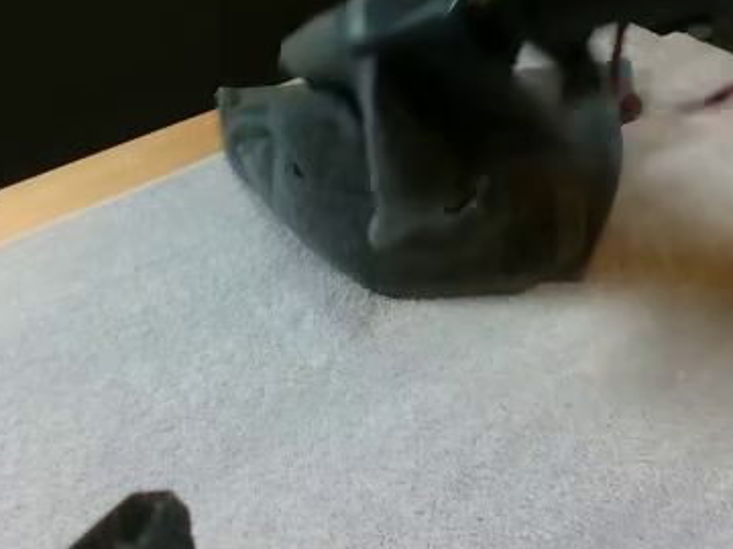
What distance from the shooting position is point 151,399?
60.6cm

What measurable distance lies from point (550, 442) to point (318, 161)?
195 mm

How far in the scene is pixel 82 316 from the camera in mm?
661

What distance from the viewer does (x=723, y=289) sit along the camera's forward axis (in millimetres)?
643

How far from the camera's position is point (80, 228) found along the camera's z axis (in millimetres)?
728

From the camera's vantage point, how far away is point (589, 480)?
0.543 meters

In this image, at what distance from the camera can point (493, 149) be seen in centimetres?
62.0

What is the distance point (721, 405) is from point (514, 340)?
0.354ft

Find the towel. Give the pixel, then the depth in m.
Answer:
[465, 212], 0.615 m

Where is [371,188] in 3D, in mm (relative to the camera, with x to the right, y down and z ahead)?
(3, -44, 626)

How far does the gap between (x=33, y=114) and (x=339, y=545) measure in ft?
2.382

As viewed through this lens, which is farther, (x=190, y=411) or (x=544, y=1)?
(x=190, y=411)

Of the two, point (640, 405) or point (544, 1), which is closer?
point (544, 1)

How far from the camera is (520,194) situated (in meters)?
0.632

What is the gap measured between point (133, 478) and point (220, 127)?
0.280 metres

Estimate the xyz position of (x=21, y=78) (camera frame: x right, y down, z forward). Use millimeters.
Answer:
(-301, -173, 1122)

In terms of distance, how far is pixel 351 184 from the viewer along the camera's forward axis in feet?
2.077

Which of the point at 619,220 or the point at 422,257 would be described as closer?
the point at 422,257
